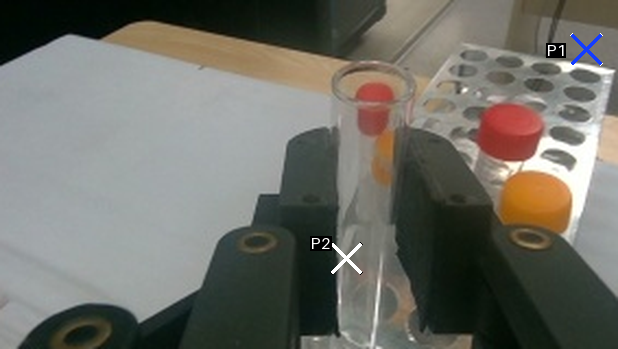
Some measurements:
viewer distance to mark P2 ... 101 millimeters
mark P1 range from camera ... 1957 millimeters
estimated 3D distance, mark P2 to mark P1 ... 2265 millimeters
